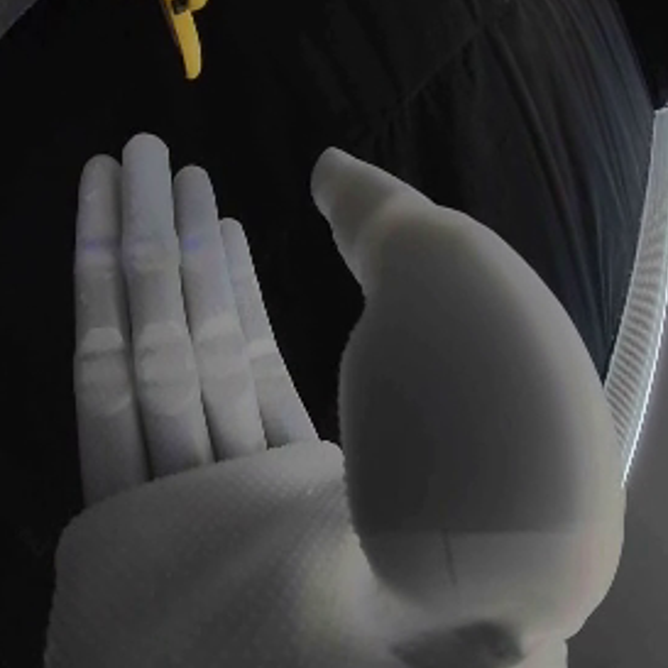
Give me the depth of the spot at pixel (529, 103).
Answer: ~0.861 metres
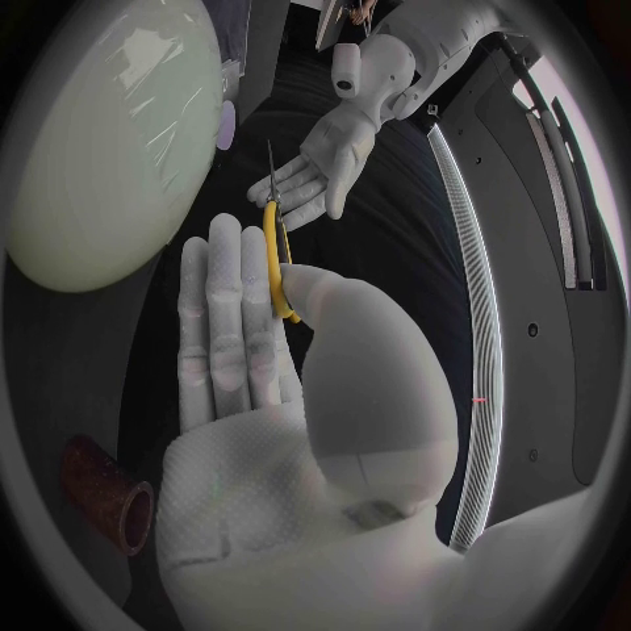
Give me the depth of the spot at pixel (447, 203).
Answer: ~1.293 metres
